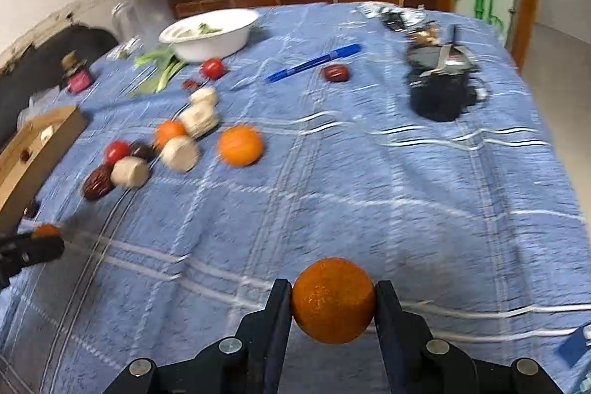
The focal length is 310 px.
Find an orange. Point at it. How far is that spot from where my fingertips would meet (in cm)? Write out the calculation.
Where the fingertips would meet: pixel (332, 292), depth ≈ 12.9 cm
Orange: pixel (333, 297), depth ≈ 10.1 cm
Ahead = object depth − fingertip depth = 10.1 − 12.9 = -2.8 cm
Right of the fingertips ≈ 0.0 cm
Down from the fingertips ≈ -0.6 cm
Straight-line distance = √(ahead² + right² + down²) = √((-2.8)² + 0.0² + (-0.6)²) = 2.9 cm
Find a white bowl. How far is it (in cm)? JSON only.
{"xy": [236, 37], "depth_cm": 36.6}
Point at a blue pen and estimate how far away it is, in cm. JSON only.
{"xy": [347, 51], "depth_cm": 35.7}
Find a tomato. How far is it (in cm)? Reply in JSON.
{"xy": [211, 69], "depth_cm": 33.7}
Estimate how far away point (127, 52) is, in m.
0.50
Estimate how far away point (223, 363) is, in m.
0.07
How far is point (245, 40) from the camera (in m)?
0.39
